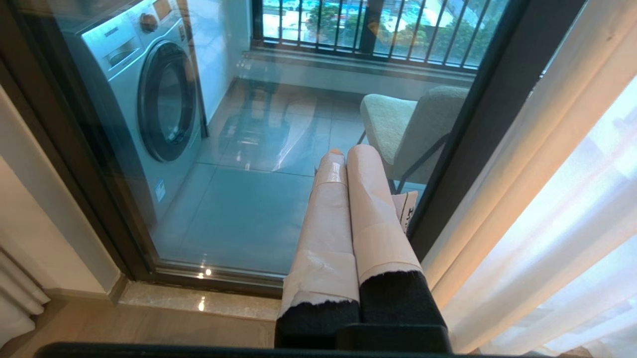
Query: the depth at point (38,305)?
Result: ~1.084 meters
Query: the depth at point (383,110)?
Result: ~0.658 meters
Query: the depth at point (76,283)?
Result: ~1.066 meters
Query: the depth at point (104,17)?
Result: ~0.578 meters
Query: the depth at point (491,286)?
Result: ~0.773 meters
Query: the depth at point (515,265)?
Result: ~0.713 meters
